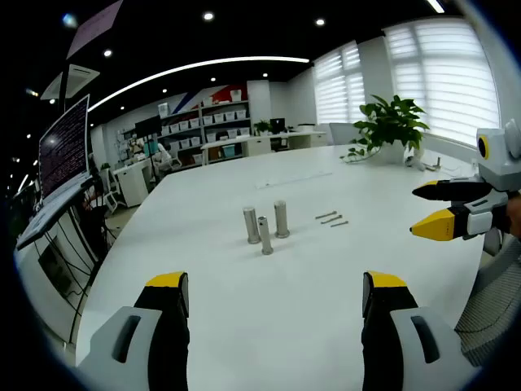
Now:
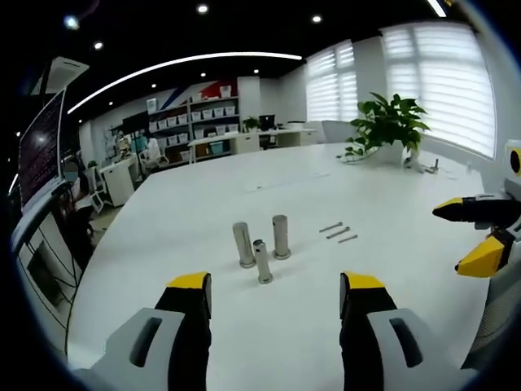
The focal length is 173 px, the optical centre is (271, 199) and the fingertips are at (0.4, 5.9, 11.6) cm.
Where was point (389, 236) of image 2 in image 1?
[379, 223]
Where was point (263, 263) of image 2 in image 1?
[266, 236]
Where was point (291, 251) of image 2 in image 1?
[290, 231]
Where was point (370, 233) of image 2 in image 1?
[363, 221]
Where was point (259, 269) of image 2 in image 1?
[263, 244]
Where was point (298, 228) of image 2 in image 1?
[297, 215]
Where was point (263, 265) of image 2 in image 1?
[265, 237]
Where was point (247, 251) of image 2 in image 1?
[255, 231]
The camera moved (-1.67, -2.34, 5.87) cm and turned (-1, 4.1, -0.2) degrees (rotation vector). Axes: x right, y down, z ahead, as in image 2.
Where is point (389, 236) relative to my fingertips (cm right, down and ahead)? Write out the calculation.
Same point in image 1: (379, 223)
Lens distortion: too large to triangulate
Depth by eye ≈ 25.0 cm
Right of the camera ≈ 21.1 cm
Down from the camera ≈ 6.7 cm
From the fingertips = (right, down, depth) - fingertips = (21.1, 6.7, 25.0) - (0.4, 5.9, 11.6) = (20.7, 0.8, 13.4) cm
Would the fingertips close on that exact spot? no
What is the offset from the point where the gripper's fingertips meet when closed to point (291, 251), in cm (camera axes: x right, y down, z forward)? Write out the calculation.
Same point in image 1: (290, 231)
Lens distortion: small
Without the rotation = (290, 231) rotated by (1, -4.1, 0.2) degrees = (277, 228)
Disparity in y = 228 - 251 = -23 px
Pixels from centre = 228 - 199 = 29 px
Depth = (focal length * move down - pixels from centre * move ahead) / disparity = (173 * (-2.34) - 29 * 5.87) / (-23) = (-404.82 - 170.23) / (-23) = -575.05 / (-23) = 25.0 cm
Right of the camera ≈ 3.0 cm
Down from the camera ≈ 7.8 cm
From the fingertips = (right, down, depth) - fingertips = (3.0, 7.8, 25.0) - (0.4, 5.9, 11.6) = (2.6, 1.9, 13.4) cm
Would the fingertips close on that exact spot? no
